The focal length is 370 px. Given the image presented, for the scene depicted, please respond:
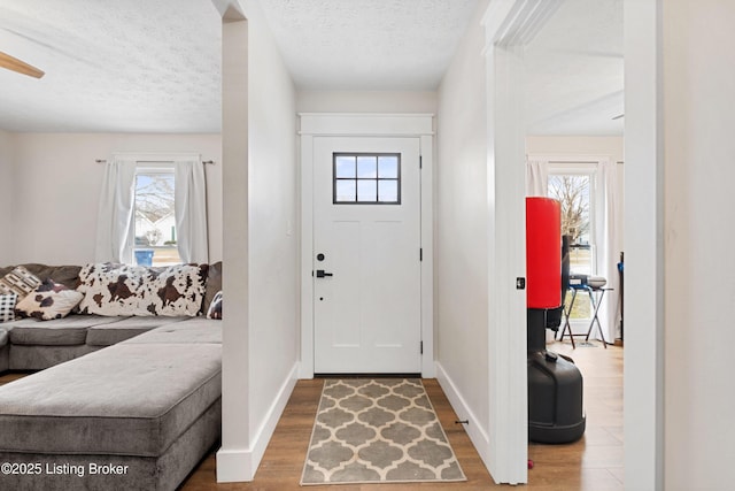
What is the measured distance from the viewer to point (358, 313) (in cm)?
328

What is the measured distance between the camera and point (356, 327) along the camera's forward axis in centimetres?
328

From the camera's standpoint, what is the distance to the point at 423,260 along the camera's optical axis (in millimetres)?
3273

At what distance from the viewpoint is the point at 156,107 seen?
3.45 m

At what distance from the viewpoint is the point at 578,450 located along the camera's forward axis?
208 centimetres

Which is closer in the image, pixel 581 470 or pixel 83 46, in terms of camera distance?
pixel 581 470

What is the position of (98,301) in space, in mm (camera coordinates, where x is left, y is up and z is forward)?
(2633, -550, 3590)

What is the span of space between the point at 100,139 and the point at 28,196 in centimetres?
103

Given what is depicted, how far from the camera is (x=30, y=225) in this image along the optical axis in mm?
4195

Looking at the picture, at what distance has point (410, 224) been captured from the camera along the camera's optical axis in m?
3.29

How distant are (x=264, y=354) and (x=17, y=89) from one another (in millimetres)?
3152

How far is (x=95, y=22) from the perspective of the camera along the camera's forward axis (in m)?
2.18

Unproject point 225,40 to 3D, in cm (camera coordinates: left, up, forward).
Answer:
(70, 101, 182)

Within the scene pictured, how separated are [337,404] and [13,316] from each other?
3.27 meters

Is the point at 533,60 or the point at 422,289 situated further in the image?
the point at 422,289

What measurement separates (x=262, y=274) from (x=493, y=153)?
4.60 ft

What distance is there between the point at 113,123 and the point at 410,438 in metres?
4.17

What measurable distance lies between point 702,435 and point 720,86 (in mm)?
612

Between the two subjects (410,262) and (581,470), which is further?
(410,262)

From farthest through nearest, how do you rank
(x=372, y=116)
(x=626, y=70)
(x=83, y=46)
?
(x=372, y=116) → (x=83, y=46) → (x=626, y=70)

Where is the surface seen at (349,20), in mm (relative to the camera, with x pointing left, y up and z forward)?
(107, 1357, 2213)

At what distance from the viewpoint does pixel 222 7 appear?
5.63ft

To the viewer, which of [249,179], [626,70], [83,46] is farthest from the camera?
[83,46]
